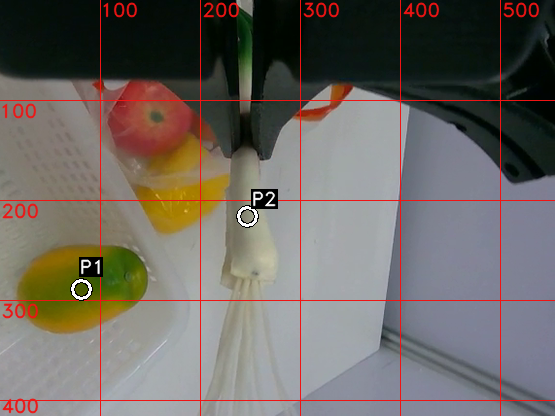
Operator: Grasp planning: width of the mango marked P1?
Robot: 6.3 centimeters.
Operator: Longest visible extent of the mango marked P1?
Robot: 10.1 centimeters.
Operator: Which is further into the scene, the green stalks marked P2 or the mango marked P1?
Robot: The mango.
